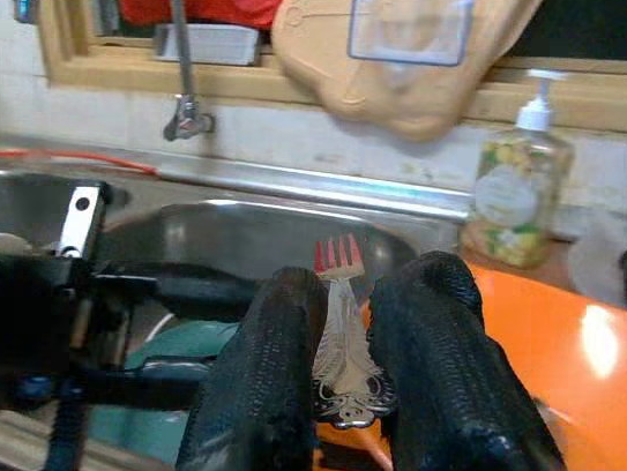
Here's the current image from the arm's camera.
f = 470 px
What's the camera's distance to the silver fork at (x=338, y=311)?
a) 3.3 centimetres
b) 12.0 centimetres
c) 6.3 centimetres
b
Please verify whether the lens is less than 4 centimetres from the spot at (x=193, y=413).
a) Yes
b) No
b
Guess how far the spot at (x=110, y=330) is from the lens.
a) 27.8 centimetres
b) 18.5 centimetres
b
depth check: the spot at (x=35, y=4) vs the spot at (x=343, y=333), which is farther
a) the spot at (x=343, y=333)
b) the spot at (x=35, y=4)
b
The spot at (x=114, y=125) — depth?
a) 74.7 centimetres
b) 41.4 centimetres
a
